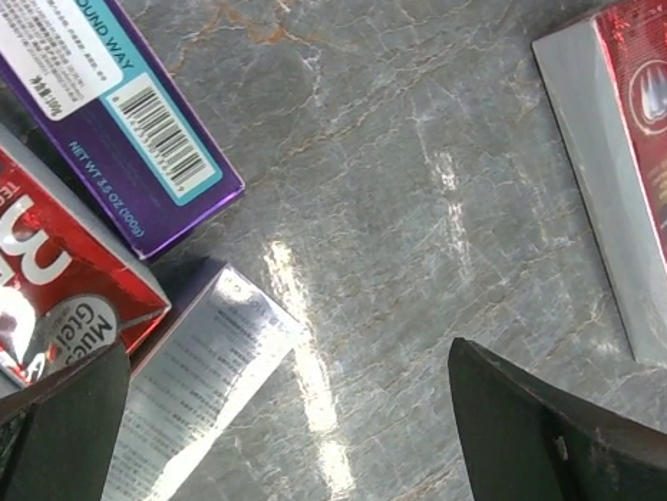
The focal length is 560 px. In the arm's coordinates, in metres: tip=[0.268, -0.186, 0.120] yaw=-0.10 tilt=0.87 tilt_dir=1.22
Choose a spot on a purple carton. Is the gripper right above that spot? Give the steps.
Purple carton: pixel (32, 0)
Going straight down, the gripper lands at: (236, 326)
Gap right in the picture ~ -0.070 m
Gap up in the picture ~ 0.113 m
Picture right, in the arm's axes = (cos(yaw), sin(yaw)) = (cos(-0.10), sin(-0.10)) = (0.995, -0.100)
Picture up, in the arm's axes = (-sin(yaw), cos(yaw)) = (0.100, 0.995)
Move = gap right * picture right + gap up * picture up = -0.070 * (0.995, -0.100) + 0.113 * (0.100, 0.995) = (-0.058, 0.119) m
Target = tip + move = (0.268, -0.186) + (-0.058, 0.119) = (0.210, -0.067) m
Distance to move = sqrt((-0.058)**2 + 0.119**2) = 0.132 m
Lined up (within 0.02 m)? 0.132 >= 0.02, so no
